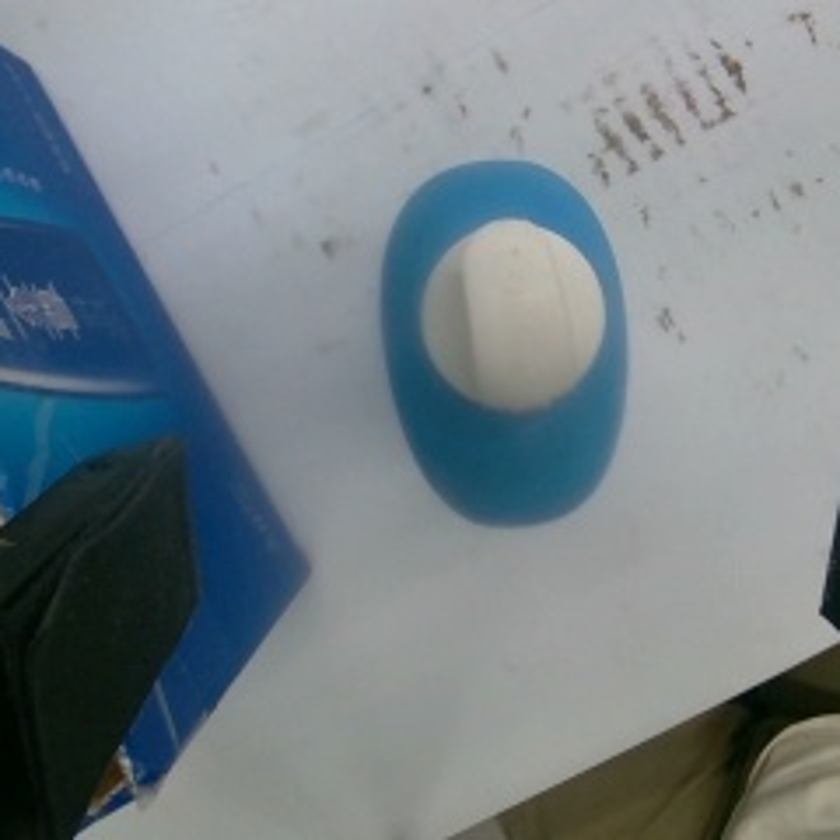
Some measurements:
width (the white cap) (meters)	0.032
